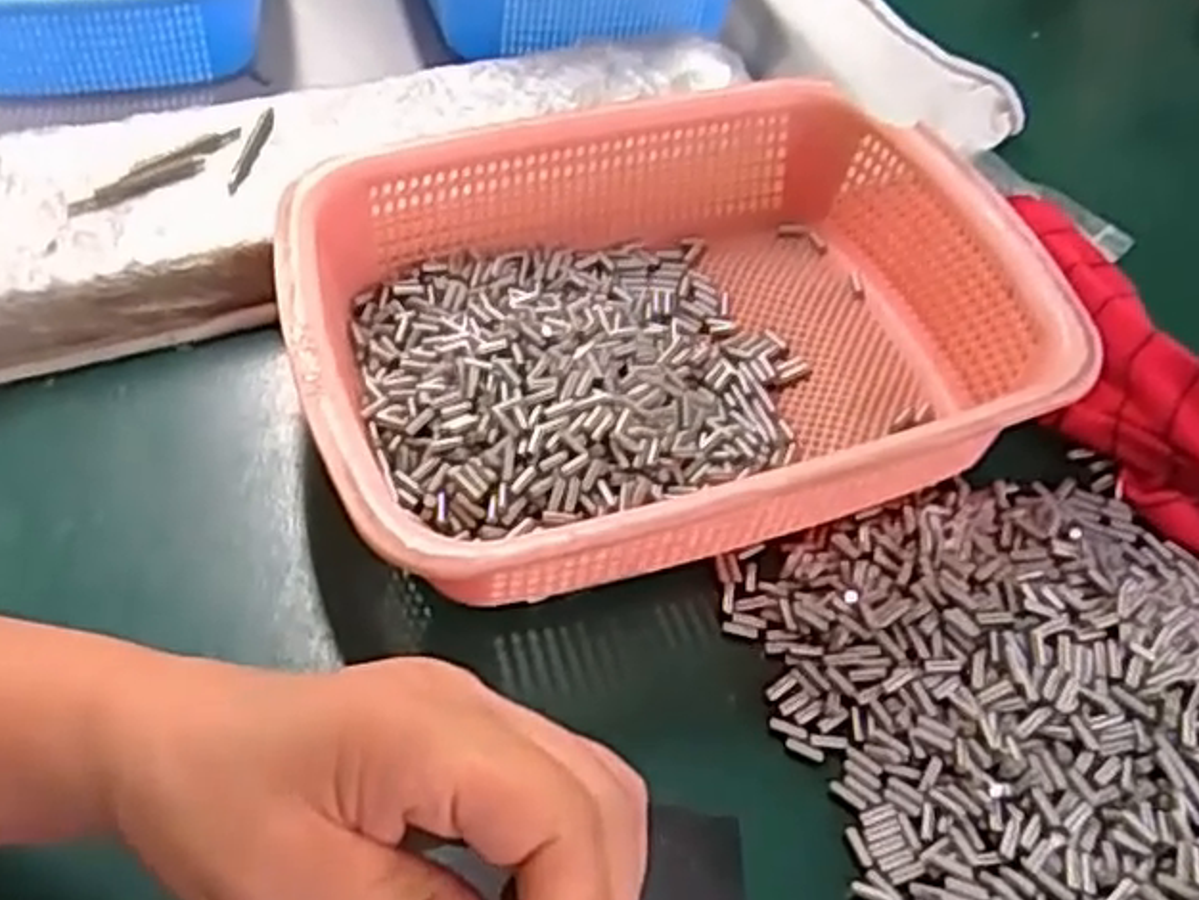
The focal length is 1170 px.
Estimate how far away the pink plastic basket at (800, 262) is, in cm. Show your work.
Edges: (304, 424), (1042, 246)
Physical span ~ 31.4 cm
Span in pixels = sqrt((1042 - 304)**2 + (424 - 246)**2) = 759 px
Depth = focal length * physical span / span in pixels = 1170 * 31.4 / 759 = 48.4 cm
